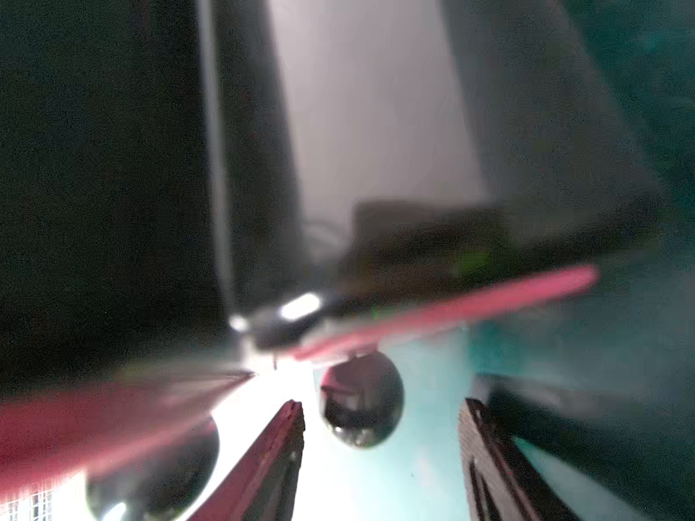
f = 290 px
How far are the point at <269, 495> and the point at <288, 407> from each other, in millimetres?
21mm
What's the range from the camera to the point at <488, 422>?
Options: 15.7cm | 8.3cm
8.3cm
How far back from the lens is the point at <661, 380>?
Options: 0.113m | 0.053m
0.053m
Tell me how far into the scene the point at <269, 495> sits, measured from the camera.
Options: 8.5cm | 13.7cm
8.5cm
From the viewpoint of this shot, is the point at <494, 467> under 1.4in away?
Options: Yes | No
No
